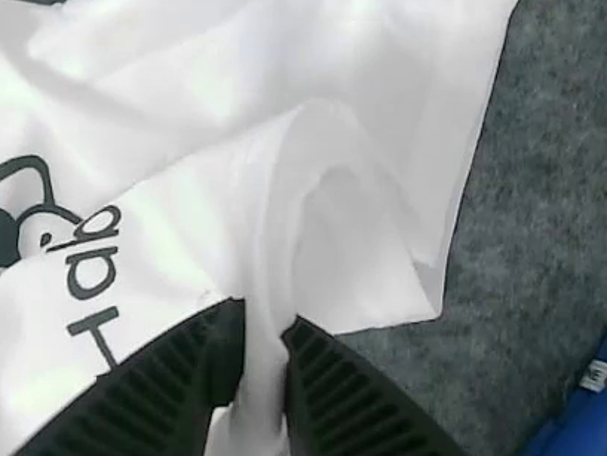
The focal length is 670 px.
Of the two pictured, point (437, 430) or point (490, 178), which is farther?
point (490, 178)

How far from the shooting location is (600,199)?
8.74 inches

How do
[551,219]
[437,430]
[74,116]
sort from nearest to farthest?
1. [437,430]
2. [74,116]
3. [551,219]

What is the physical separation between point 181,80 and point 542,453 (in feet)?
0.54

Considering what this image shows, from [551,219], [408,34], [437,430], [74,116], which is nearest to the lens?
[437,430]

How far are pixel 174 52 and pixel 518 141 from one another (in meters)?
0.11

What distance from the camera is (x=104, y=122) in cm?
17.8

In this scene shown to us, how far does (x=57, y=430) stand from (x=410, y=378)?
153mm

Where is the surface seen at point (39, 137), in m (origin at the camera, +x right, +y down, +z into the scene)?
(-0.070, -0.024, 0.176)

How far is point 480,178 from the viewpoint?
0.712 feet

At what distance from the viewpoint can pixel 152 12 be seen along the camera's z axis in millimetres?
181

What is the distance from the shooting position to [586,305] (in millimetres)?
228

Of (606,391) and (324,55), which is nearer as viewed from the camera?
(324,55)

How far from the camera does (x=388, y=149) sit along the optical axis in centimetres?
19.4

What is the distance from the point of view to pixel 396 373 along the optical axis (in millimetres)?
226

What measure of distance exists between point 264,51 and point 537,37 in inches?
3.51

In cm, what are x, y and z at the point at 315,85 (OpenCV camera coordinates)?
(0.3, -4.0, 18.8)

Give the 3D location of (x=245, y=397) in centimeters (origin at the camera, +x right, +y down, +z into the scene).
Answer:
(-1.1, 3.2, 12.9)

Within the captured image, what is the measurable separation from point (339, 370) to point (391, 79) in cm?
10.7

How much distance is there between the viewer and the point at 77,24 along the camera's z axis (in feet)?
0.58

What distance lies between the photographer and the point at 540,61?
0.21 meters

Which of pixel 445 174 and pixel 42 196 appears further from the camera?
pixel 445 174

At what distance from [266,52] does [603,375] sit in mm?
147
